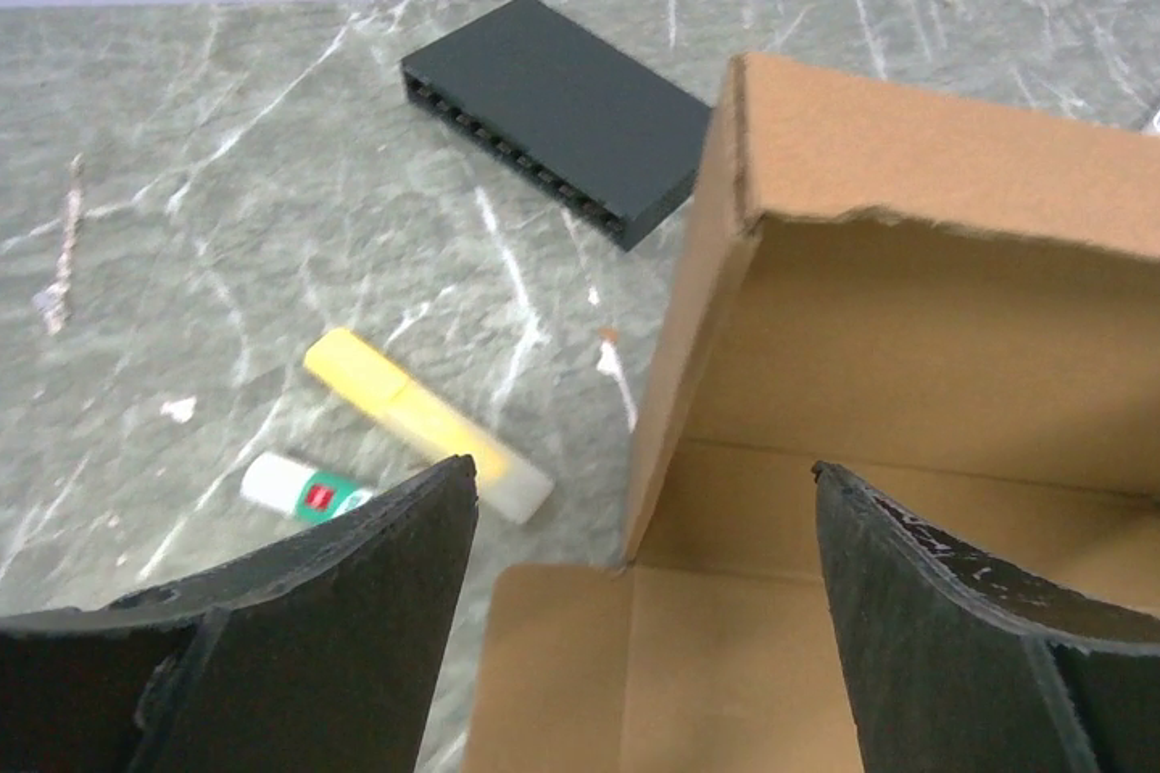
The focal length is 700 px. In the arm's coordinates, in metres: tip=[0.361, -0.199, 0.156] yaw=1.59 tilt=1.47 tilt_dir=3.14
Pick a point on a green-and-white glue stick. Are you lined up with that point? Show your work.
Green-and-white glue stick: pixel (311, 495)
Going straight down, the gripper lands at: (589, 632)
Error right in the picture ≈ -0.107 m
Error up in the picture ≈ 0.038 m
Picture right, in the arm's axes = (cos(yaw), sin(yaw)) = (cos(1.59), sin(1.59)) = (-0.019, 1.000)
Picture up, in the arm's axes = (-sin(yaw), cos(yaw)) = (-1.000, -0.019)
Move = error right × picture right + error up × picture up = -0.107 × (-0.019, 1.000) + 0.038 × (-1.000, -0.019) = (-0.036, -0.108) m
Goal = tip + move = (0.361, -0.199) + (-0.036, -0.108) = (0.325, -0.307) m
Length of the move = √((-0.036)² + (-0.108)²) = 0.114 m
Lined up (within 0.02 m)? 0.114 ≥ 0.02, so no
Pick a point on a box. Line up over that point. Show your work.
Box: pixel (1004, 329)
Going straight down, the gripper lands at: (589, 632)
Error right in the picture ≈ 0.113 m
Error up in the picture ≈ 0.068 m
Picture right, in the arm's axes = (cos(yaw), sin(yaw)) = (cos(1.59), sin(1.59)) = (-0.019, 1.000)
Picture up, in the arm's axes = (-sin(yaw), cos(yaw)) = (-1.000, -0.019)
Move = error right × picture right + error up × picture up = 0.113 × (-0.019, 1.000) + 0.068 × (-1.000, -0.019) = (-0.070, 0.112) m
Goal = tip + move = (0.361, -0.199) + (-0.070, 0.112) = (0.291, -0.087) m
Length of the move = √((-0.070)² + 0.112²) = 0.132 m
Lined up before the move (within 0.02 m)? 0.132 ≥ 0.02, so no
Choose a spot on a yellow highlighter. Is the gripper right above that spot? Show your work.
Yellow highlighter: pixel (345, 363)
Going straight down, the gripper lands at: (589, 632)
Error right in the picture ≈ -0.109 m
Error up in the picture ≈ 0.096 m
Picture right, in the arm's axes = (cos(yaw), sin(yaw)) = (cos(1.59), sin(1.59)) = (-0.019, 1.000)
Picture up, in the arm's axes = (-sin(yaw), cos(yaw)) = (-1.000, -0.019)
Move = error right × picture right + error up × picture up = -0.109 × (-0.019, 1.000) + 0.096 × (-1.000, -0.019) = (-0.094, -0.111) m
Goal = tip + move = (0.361, -0.199) + (-0.094, -0.111) = (0.267, -0.310) m
Length of the move = √((-0.094)² + (-0.111)²) = 0.145 m
Lined up (within 0.02 m)? 0.145 ≥ 0.02, so no
